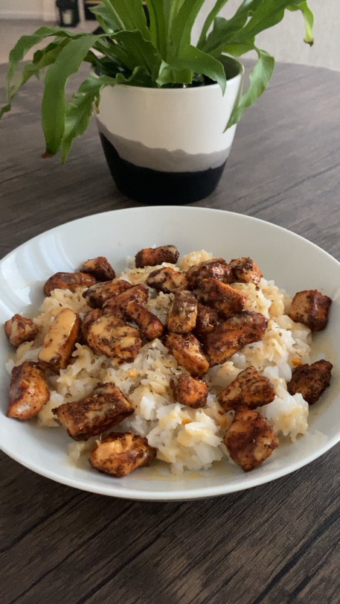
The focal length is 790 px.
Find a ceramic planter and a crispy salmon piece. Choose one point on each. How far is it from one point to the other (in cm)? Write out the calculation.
Ceramic planter: at (168, 138), depth ≈ 69.0 cm
Crispy salmon piece: at (94, 411), depth ≈ 51.3 cm
Offset across the image ≈ 21.8 cm
Depth offset = 69.0 − 51.3 = 17.7 cm
Distance = √(offset across the image² + depth offset²) = √(21.8² + 17.7²) = 28.1 cm
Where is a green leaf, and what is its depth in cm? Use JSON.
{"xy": [58, 90], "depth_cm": 62.4}
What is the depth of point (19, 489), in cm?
50.7
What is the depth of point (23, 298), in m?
0.61
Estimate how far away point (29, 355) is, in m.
0.56
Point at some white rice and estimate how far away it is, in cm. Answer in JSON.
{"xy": [159, 368], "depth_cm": 54.7}
